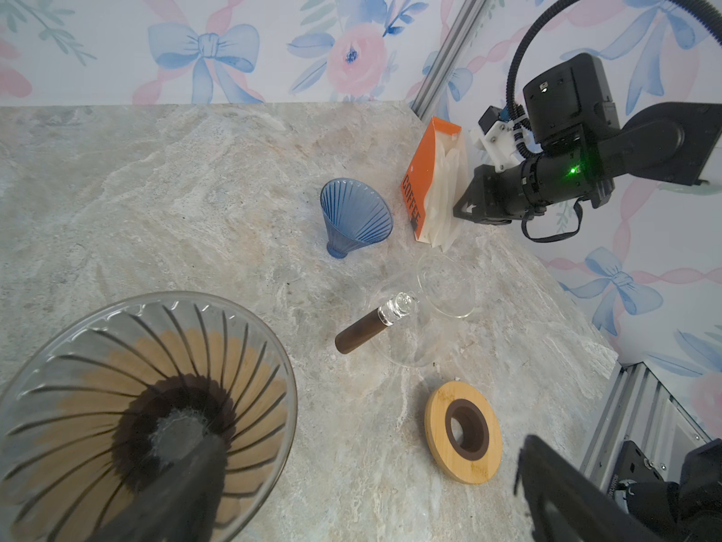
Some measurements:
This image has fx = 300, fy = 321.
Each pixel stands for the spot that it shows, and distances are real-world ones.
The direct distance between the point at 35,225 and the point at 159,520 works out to 37.0 centimetres.
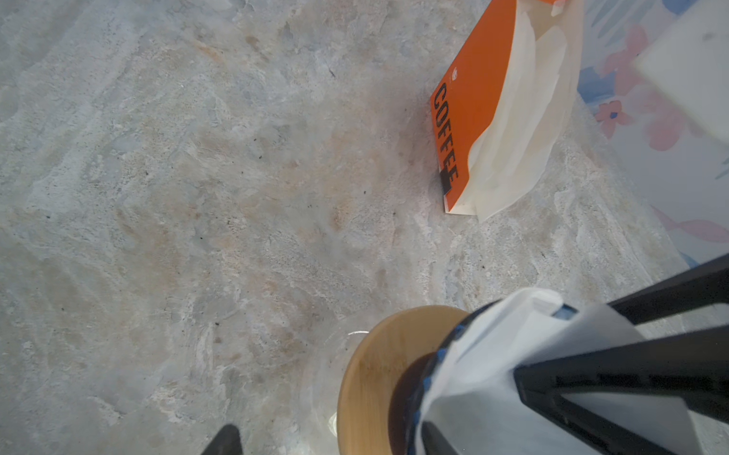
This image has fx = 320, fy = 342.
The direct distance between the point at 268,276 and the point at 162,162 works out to 12.3 centimetres.
